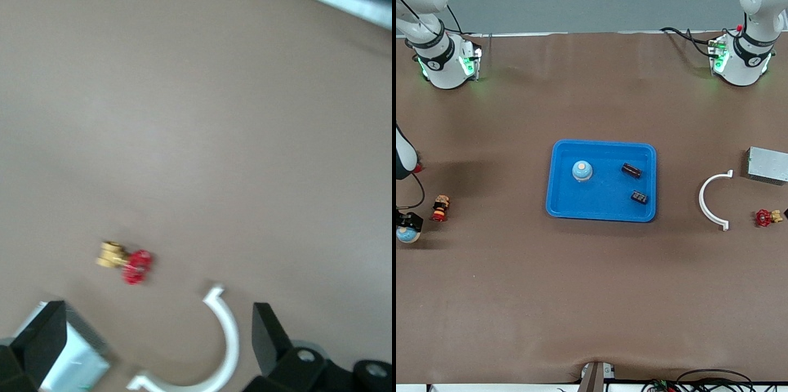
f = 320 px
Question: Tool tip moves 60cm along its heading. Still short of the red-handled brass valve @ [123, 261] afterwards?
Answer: No

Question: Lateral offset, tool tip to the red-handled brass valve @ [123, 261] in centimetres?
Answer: The arm's lateral step to align the jaws with the red-handled brass valve @ [123, 261] is 7.0cm left.

